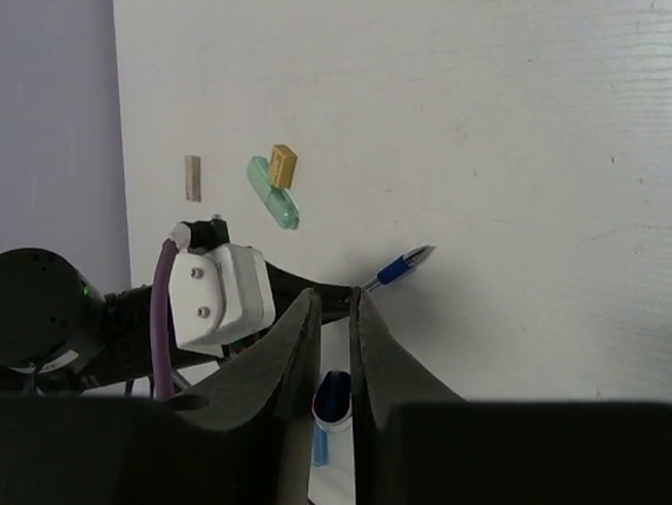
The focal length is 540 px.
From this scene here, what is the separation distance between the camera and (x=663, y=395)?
0.23 meters

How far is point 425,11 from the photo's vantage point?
0.33 m

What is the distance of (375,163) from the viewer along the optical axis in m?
0.38

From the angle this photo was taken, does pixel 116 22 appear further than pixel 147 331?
Yes

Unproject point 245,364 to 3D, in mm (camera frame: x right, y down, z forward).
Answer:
(-15, 19, 94)

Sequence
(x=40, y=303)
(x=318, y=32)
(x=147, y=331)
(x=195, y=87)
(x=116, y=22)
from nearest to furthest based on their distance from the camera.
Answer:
(x=40, y=303) < (x=147, y=331) < (x=318, y=32) < (x=195, y=87) < (x=116, y=22)

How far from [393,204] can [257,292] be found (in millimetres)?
138

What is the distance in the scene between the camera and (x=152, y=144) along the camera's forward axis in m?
0.79

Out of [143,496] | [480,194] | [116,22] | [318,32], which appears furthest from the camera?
[116,22]

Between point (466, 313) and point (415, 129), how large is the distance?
4.77 inches

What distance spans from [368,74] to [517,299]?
7.45 inches

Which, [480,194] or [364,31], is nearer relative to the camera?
[480,194]

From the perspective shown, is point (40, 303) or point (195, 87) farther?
point (195, 87)

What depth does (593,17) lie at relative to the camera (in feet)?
0.79

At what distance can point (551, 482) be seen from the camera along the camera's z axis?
0.100 feet

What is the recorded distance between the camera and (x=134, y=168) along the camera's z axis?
0.89m

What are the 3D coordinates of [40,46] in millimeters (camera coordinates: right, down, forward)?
(-472, -330, 874)

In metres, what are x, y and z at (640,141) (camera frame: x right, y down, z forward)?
(0.134, -0.049, 0.230)

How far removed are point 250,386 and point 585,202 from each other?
0.22 metres

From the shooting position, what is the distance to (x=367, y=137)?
38.7cm

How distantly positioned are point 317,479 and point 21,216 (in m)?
0.69

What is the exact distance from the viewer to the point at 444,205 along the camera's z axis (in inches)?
13.09

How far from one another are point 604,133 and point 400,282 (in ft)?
0.56
